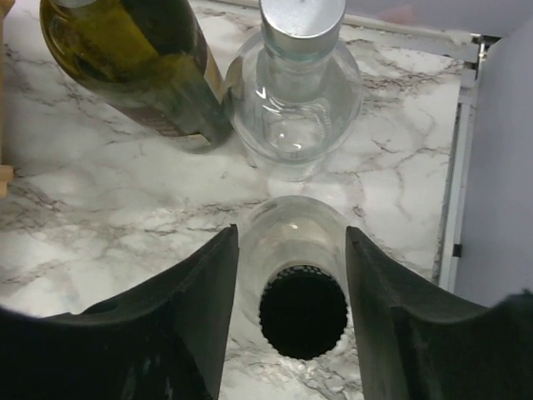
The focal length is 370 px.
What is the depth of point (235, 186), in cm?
37.0
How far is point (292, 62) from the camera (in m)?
0.16
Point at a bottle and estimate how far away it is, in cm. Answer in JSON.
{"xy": [121, 30], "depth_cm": 16.4}
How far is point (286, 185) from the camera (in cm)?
37.3
